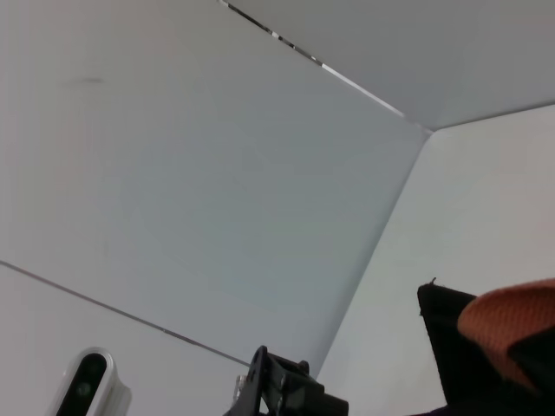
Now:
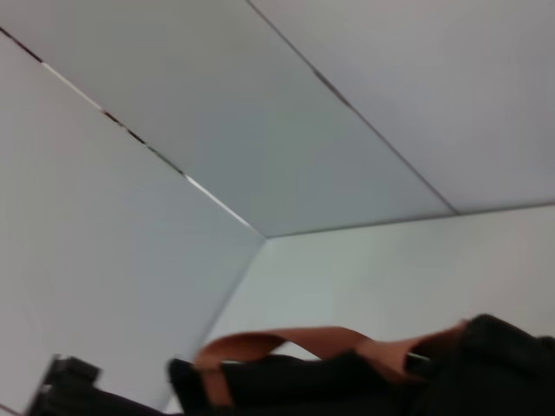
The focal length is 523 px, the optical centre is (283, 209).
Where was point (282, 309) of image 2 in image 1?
[472, 211]
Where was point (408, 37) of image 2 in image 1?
out of view
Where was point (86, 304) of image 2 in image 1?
[249, 225]
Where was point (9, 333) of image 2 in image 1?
[181, 262]
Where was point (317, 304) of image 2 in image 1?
[524, 202]
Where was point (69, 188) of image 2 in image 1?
[211, 103]
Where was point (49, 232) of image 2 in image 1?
[200, 154]
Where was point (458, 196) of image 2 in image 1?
out of view
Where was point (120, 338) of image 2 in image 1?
[289, 256]
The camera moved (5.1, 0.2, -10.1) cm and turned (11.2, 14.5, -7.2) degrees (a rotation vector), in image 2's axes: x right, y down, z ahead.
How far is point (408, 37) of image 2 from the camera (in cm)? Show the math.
Match in image 1: out of view, so can't triangulate
Estimated depth ≈ 39.2 cm
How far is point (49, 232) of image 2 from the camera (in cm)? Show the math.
Match in image 1: (200, 154)
Lens distortion: small
Corrected for the turn = (200, 154) rotated by (-11.2, -14.5, 7.2) degrees = (58, 237)
Shift in x = 58 − 49 = 9 px, too small to triangulate
Estimated depth ≈ 71.7 cm
